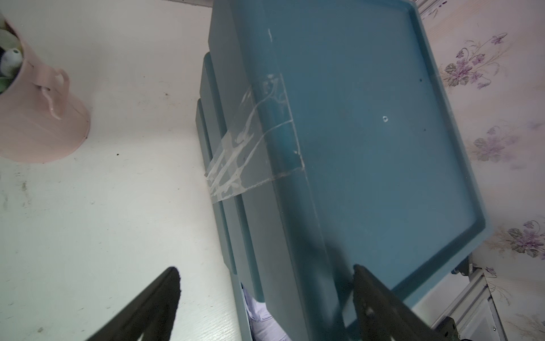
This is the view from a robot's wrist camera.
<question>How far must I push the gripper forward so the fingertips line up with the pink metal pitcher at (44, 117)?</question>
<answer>~113 millimetres.</answer>
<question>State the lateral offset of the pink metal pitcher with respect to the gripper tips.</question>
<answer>206 millimetres left.</answer>
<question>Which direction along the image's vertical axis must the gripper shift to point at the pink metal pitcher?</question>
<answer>Up.</answer>
